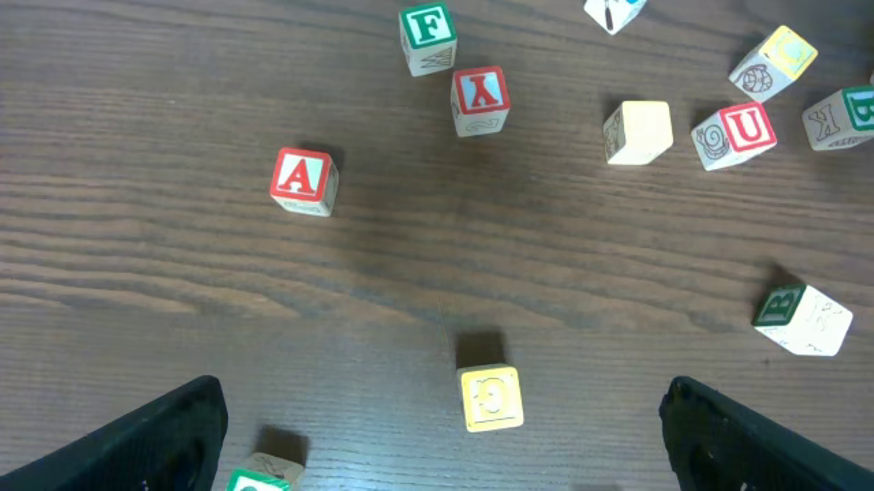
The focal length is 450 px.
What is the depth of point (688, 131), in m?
0.30
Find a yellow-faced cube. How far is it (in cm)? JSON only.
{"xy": [486, 382], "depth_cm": 23.2}
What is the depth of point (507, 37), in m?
0.31
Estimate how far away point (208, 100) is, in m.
0.29
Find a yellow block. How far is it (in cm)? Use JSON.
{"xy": [787, 49], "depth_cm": 28.3}
